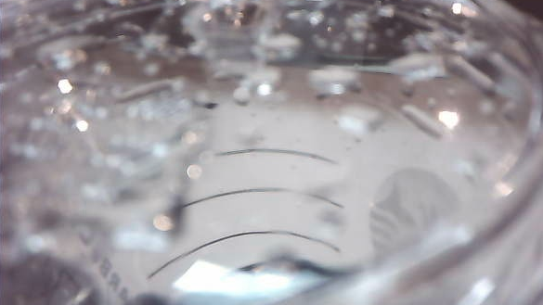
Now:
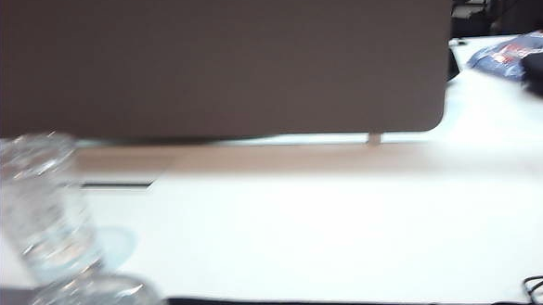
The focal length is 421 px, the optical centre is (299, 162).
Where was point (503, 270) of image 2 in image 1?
out of view
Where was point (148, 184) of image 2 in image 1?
[216, 106]
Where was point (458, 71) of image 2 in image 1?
out of view
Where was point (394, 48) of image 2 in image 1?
out of view
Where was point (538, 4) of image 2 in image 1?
out of view
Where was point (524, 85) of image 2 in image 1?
out of view
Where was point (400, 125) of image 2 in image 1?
out of view
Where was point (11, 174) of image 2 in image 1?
out of view
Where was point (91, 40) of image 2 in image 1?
out of view
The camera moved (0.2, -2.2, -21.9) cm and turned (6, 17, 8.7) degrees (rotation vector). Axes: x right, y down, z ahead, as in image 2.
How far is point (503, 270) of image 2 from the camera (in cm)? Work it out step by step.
Same point in image 1: out of view, so can't triangulate
Depth by eye: about 40.8 cm
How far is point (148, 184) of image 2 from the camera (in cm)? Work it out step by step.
Same point in image 1: (216, 106)
Lens distortion: small
Without the rotation = (216, 106) rotated by (-6, -17, -8.7) degrees = (70, 172)
Parallax in x = 70 - 148 = -78 px
Pixels from centre = 70 - 299 = -229 px
Depth = (focal length * move right - pixels from centre * move ahead) / parallax = (421 * 0.2 - (-229) * (-21.9)) / (-78) = (84.2 - 5015.1) / (-78) = -4930.9 / (-78) = 63.2 cm
